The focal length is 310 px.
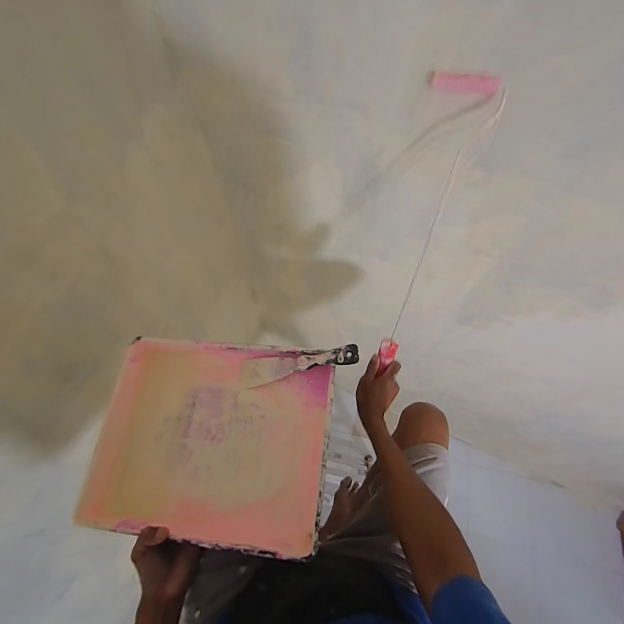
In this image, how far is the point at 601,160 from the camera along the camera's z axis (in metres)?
0.540

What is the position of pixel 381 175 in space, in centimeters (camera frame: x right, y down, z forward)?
(16.2, -31.7, 73.8)

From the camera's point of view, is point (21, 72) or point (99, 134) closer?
point (21, 72)

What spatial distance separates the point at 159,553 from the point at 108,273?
1.743 feet

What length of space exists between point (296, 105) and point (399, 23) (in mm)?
255

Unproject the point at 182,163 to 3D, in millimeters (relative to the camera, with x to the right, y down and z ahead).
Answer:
(-330, -379, 816)

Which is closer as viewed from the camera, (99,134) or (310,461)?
(310,461)

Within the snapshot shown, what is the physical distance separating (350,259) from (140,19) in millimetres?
739

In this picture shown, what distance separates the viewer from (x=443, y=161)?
24.54 inches

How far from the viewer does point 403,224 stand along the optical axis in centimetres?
79.2

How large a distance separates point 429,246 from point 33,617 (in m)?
1.208

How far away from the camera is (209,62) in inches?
26.97

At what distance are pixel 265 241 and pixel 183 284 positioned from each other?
34.1 cm

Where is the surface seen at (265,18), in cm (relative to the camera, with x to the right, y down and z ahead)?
(-8.4, -52.9, 58.1)

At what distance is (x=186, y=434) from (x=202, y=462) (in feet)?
0.189

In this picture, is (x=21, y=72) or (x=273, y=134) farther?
(x=273, y=134)

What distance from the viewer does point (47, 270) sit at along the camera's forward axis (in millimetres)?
526

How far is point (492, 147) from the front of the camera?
22.16 inches

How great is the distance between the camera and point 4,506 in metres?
0.531

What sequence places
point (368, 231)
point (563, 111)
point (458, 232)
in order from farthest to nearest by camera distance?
point (368, 231) → point (458, 232) → point (563, 111)

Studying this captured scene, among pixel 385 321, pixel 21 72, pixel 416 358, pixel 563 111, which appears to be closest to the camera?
pixel 21 72

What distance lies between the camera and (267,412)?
1.655 feet

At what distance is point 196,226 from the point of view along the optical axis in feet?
3.028
